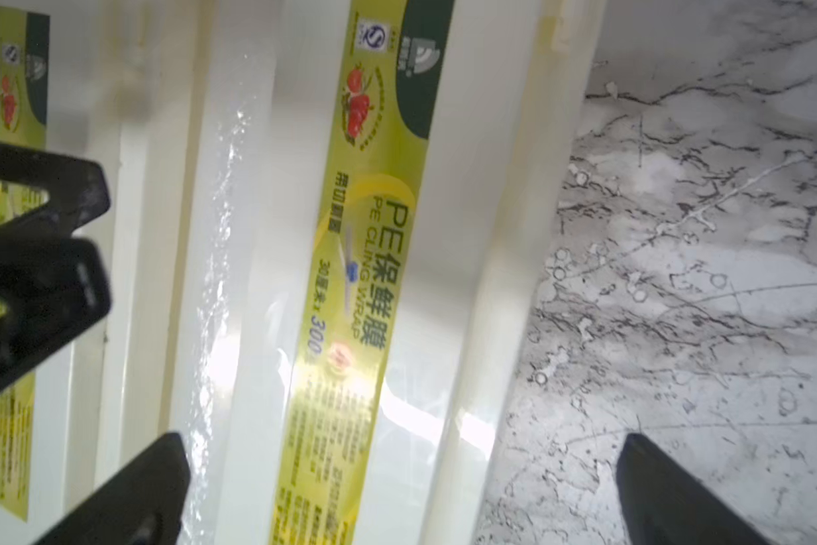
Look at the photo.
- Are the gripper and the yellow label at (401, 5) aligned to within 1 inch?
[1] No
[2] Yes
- [1] No
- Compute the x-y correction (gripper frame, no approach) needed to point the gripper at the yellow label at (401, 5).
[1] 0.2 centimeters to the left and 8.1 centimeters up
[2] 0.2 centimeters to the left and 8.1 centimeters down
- [1] 0.2 centimeters to the left and 8.1 centimeters up
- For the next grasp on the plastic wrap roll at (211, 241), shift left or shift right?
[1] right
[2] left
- [2] left
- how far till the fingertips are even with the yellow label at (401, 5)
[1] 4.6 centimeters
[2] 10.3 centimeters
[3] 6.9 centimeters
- [3] 6.9 centimeters
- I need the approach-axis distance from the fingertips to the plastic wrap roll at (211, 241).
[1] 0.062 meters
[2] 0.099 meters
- [2] 0.099 meters
